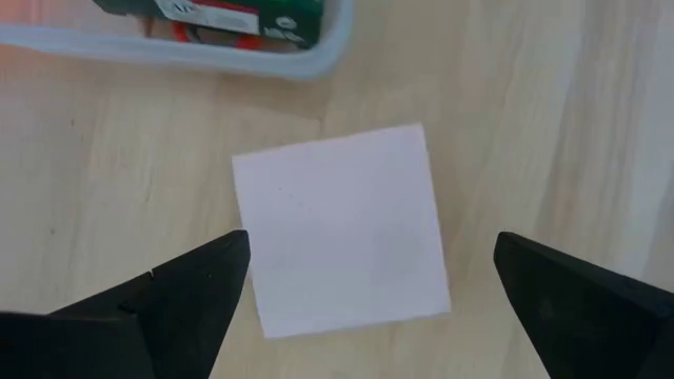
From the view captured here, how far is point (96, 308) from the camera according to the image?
6.1 centimetres

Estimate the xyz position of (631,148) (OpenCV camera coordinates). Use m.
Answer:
(0.119, -0.018, 0.138)

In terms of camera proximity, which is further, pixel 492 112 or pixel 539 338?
pixel 492 112

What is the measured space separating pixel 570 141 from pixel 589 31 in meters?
0.045

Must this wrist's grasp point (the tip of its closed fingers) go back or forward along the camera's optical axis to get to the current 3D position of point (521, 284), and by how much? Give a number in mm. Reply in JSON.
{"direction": "back", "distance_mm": 18}

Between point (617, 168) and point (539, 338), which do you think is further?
point (617, 168)

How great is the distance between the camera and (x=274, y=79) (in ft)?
0.459

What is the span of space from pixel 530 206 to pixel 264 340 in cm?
12.4

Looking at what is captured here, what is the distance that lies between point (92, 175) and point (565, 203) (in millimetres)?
199

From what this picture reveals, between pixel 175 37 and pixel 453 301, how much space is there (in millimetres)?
153

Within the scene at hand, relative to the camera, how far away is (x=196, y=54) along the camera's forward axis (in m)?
0.110

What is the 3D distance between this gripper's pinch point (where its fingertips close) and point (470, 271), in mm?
56

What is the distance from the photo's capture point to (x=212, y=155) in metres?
0.142

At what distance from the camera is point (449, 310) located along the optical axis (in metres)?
0.138

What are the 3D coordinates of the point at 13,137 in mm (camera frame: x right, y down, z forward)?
(-139, -24, 144)

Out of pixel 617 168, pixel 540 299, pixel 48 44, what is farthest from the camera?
pixel 617 168

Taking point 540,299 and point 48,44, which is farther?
point 48,44

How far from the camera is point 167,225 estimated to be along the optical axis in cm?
14.4

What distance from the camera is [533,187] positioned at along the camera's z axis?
139 mm

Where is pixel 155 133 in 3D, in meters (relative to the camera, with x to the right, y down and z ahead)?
(-0.077, -0.025, 0.142)

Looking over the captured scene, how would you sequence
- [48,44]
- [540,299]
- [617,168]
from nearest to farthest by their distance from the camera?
[540,299]
[48,44]
[617,168]

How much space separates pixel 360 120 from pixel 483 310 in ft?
0.308

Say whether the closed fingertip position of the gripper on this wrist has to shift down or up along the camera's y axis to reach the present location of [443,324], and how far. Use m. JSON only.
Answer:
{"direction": "down", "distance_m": 0.036}

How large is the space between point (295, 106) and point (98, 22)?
0.090 metres

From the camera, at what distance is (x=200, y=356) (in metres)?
0.080

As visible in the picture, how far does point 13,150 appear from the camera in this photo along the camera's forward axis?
0.144m

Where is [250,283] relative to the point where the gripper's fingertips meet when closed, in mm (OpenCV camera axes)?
(-48, 19, 34)
